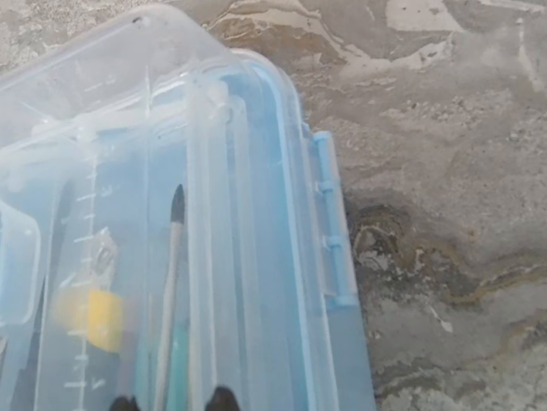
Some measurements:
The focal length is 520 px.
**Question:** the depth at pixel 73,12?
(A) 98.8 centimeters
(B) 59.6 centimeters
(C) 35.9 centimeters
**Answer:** C

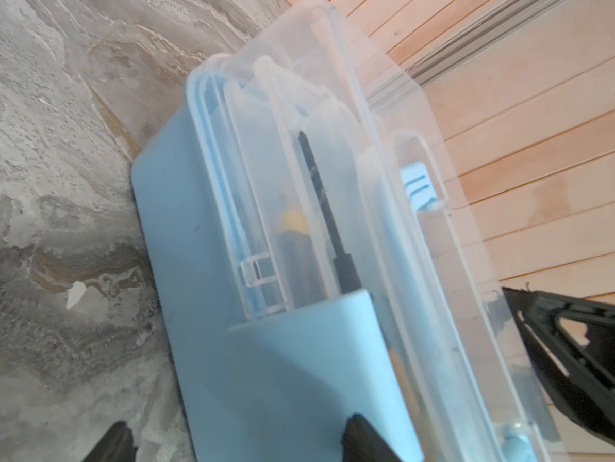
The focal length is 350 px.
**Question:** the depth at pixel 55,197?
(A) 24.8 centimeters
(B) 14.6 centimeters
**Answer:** B

